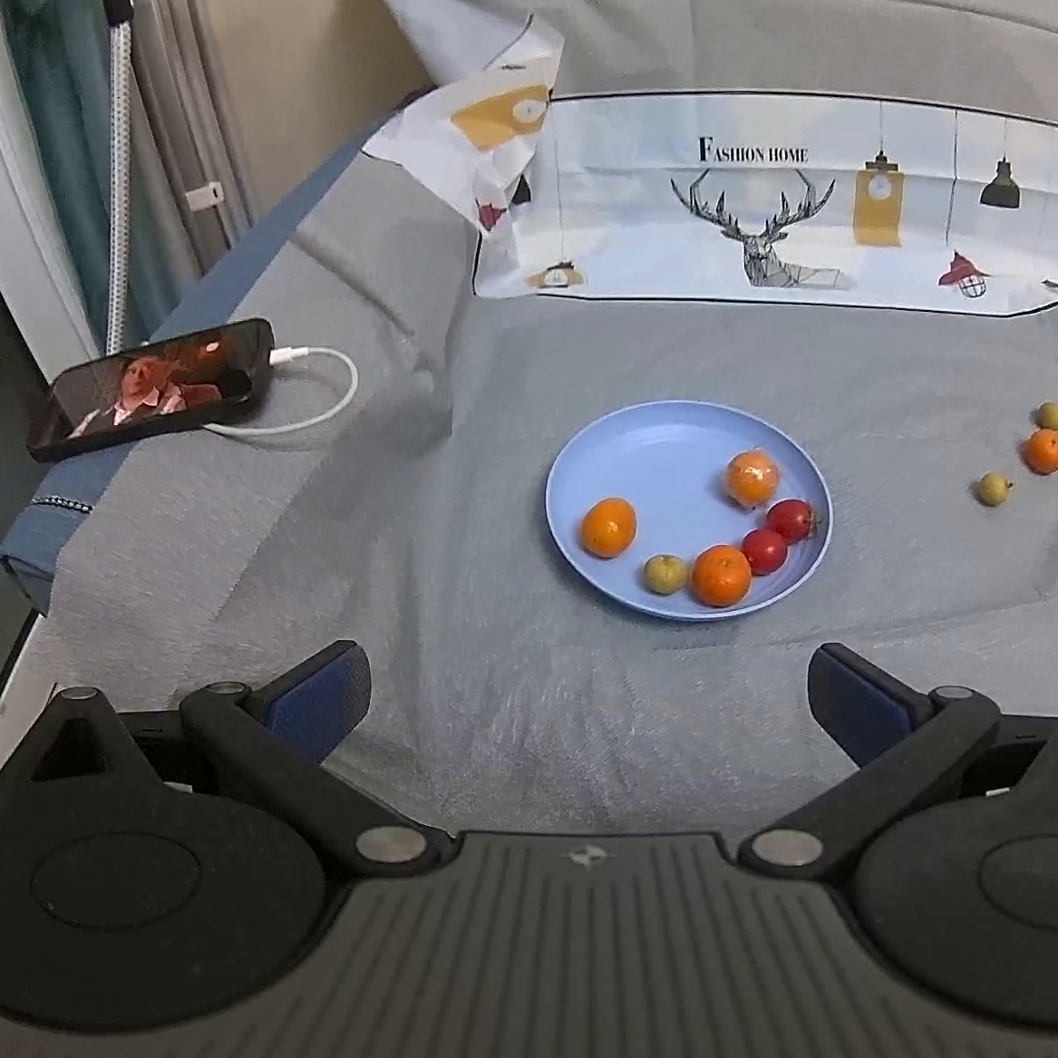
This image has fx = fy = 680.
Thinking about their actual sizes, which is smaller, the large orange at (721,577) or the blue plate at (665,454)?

the large orange

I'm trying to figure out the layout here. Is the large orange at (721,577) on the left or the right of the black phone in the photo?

right

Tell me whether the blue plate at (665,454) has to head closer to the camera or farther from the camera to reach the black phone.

closer

